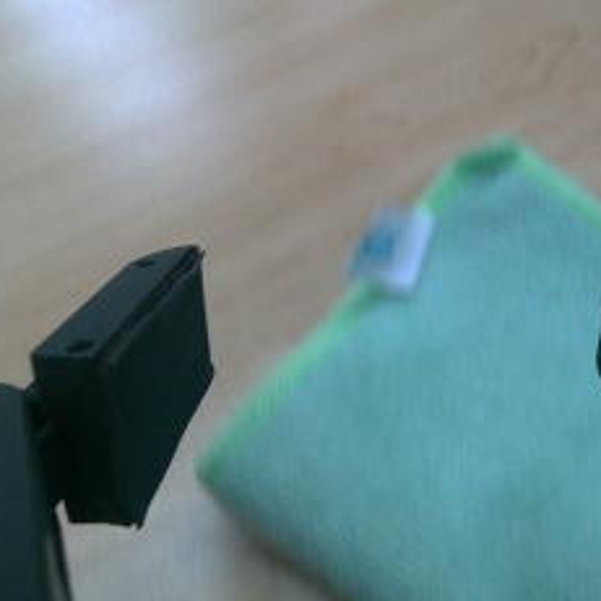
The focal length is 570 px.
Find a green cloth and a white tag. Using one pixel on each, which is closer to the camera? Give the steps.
Green cloth: pixel (495, 435), depth ≈ 14.8 cm
White tag: pixel (394, 248), depth ≈ 17.8 cm
Depths: 14.8 < 17.8
Closer to the camera: green cloth
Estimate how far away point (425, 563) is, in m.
0.130
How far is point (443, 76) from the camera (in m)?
0.224
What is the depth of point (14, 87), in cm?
20.7
